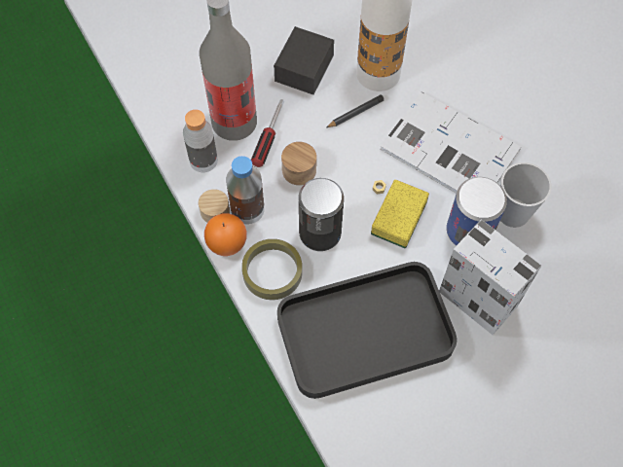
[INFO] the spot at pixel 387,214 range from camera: 4.5 feet
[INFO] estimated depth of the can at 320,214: 4.1 feet
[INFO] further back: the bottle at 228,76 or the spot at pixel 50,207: The spot at pixel 50,207
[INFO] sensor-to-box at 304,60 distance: 4.8 feet
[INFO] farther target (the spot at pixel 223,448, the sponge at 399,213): The spot at pixel 223,448
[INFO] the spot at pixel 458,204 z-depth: 4.2 feet
